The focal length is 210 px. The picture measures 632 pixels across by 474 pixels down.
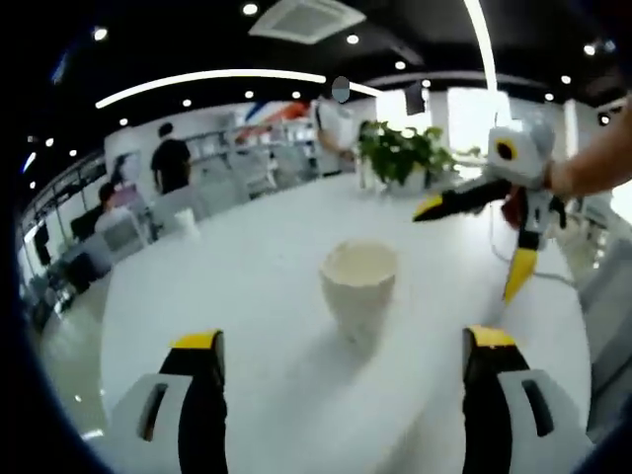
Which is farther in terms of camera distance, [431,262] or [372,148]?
[372,148]

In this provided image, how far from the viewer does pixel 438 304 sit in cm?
26.7

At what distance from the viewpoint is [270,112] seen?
14.765 feet

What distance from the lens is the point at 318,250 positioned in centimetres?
44.6

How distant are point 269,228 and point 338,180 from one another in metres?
0.689

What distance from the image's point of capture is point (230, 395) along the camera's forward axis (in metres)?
0.164

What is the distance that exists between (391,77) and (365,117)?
1.684 meters

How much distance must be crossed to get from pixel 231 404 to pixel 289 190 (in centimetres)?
102.8

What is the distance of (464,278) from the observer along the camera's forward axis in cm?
30.5

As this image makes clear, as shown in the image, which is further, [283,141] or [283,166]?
[283,141]

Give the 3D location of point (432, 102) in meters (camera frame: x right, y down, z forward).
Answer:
(2.378, -3.509, 3.986)

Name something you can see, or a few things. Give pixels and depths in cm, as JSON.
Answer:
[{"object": "white bench", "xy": [247, 297], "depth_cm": 32.0}]

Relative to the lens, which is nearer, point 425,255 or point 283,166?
point 425,255

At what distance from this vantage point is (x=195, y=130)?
334.2 centimetres

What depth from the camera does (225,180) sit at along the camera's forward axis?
857 mm

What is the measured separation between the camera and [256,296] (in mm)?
321

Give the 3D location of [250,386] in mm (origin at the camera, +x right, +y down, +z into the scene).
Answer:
(-96, 160, 178)
